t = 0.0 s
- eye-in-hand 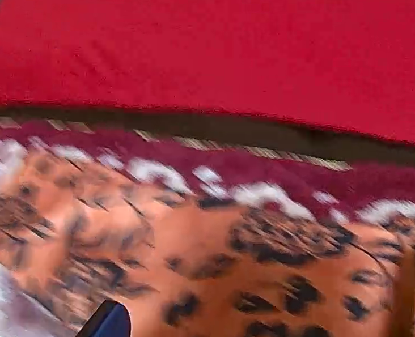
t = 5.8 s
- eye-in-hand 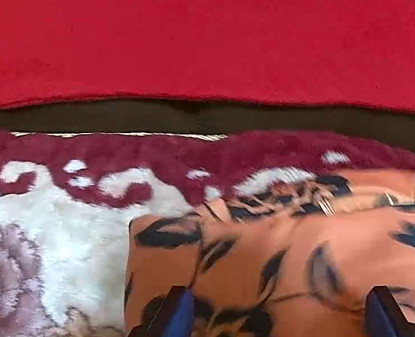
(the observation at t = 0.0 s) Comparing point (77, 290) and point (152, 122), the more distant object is point (152, 122).
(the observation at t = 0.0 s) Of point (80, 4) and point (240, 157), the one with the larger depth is point (80, 4).
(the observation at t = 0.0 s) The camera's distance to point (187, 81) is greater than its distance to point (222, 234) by 4.4 inches.
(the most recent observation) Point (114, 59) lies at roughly 12.2 inches from the camera.
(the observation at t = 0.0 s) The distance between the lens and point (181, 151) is 11.6 inches.
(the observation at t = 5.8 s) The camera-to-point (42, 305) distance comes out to 7.1 inches.
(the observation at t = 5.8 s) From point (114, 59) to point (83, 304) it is 8.6 inches.
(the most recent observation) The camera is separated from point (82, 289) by 7.5 inches.
